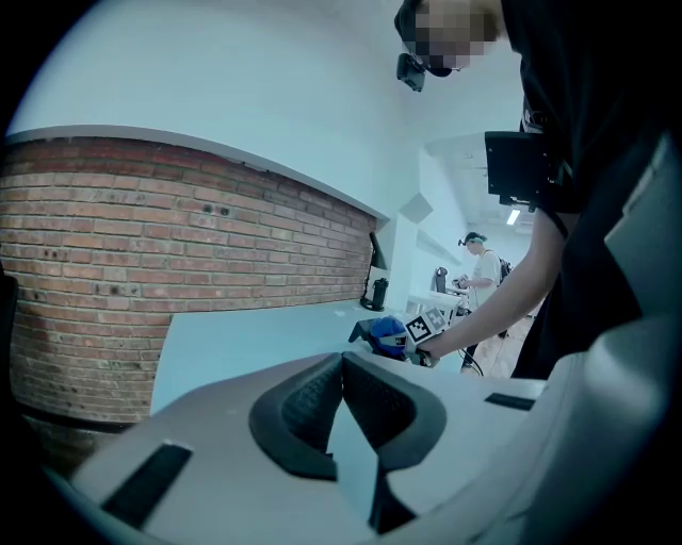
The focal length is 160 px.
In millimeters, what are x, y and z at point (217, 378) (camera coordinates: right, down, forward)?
(-296, 263, 290)

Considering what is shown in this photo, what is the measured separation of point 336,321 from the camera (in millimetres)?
760

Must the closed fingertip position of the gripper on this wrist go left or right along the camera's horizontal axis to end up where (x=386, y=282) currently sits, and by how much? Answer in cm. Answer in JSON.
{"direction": "right", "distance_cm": 28.5}

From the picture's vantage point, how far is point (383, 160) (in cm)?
100.5

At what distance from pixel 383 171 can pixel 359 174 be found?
26.9cm

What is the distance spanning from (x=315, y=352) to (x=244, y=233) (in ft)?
1.914

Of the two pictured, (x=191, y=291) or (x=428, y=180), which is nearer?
(x=191, y=291)

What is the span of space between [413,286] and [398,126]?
1.893 m

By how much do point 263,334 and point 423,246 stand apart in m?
2.242

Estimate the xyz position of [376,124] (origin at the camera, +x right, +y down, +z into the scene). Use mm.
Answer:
(268, -1064, 902)

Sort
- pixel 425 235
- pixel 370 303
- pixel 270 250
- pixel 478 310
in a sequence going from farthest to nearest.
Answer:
pixel 425 235 → pixel 370 303 → pixel 270 250 → pixel 478 310

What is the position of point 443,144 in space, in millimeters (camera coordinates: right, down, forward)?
(862, -1051, 981)

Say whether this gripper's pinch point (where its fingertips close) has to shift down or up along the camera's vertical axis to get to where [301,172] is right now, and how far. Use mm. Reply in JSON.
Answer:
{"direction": "up", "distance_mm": 495}

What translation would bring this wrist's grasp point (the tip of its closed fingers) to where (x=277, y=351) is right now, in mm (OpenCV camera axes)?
(-205, 205, 350)

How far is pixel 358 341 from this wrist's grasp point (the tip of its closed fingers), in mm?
547

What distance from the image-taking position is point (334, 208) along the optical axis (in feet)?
3.176

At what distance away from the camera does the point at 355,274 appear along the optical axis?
119.9 cm

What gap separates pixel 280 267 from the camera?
2.618 feet

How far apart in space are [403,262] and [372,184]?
0.671 metres

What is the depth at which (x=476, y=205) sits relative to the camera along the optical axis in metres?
2.908

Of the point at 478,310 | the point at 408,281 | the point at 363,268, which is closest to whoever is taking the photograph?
the point at 478,310

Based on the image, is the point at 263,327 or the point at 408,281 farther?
the point at 408,281

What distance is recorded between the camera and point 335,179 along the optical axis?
0.771 meters

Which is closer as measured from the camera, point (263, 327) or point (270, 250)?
point (263, 327)

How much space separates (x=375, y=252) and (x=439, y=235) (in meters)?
1.466

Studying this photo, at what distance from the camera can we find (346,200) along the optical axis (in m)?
0.930

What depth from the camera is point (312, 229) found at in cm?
89.1
